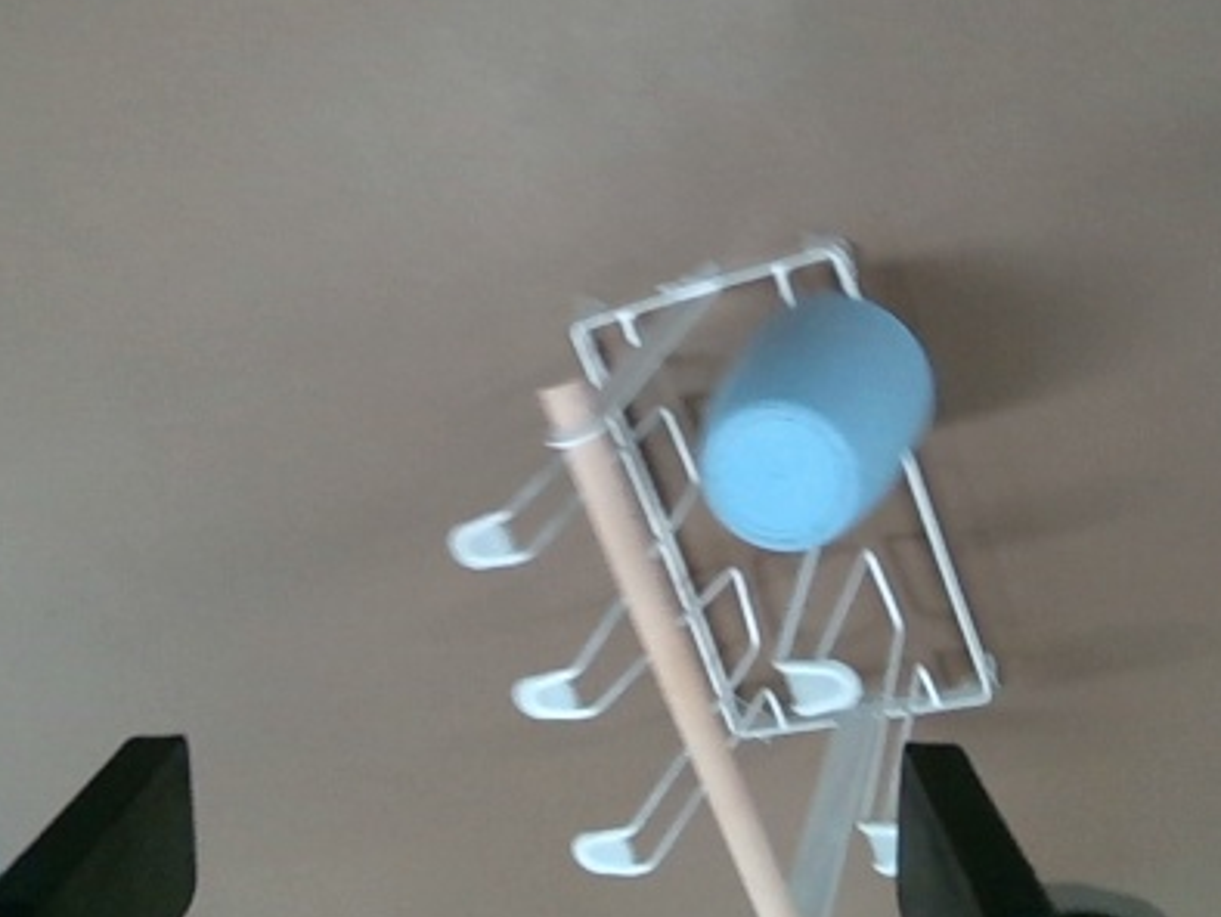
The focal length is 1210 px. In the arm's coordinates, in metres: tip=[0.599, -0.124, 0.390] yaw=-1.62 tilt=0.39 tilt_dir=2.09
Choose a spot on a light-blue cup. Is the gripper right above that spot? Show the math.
Light-blue cup: at (813, 416)
Spot straight below the gripper: (894, 246)
Offset right in the picture ≈ -0.005 m
Offset up in the picture ≈ -0.023 m
Picture right, in the arm's axes = (cos(yaw), sin(yaw)) = (cos(-1.62), sin(-1.62)) = (-0.049, -0.999)
Picture up, in the arm's axes = (-sin(yaw), cos(yaw)) = (0.999, -0.049)
Move = offset right × picture right + offset up × picture up = -0.005 × (-0.049, -0.999) + (-0.023) × (0.999, -0.049) = (-0.023, 0.006) m
New position = tip + move = (0.599, -0.124) + (-0.023, 0.006) = (0.576, -0.118) m
Length of the move = √((-0.023)² + 0.006²) = 0.024 m
Lined up (within 0.02 m)? 0.024 ≥ 0.02, so no
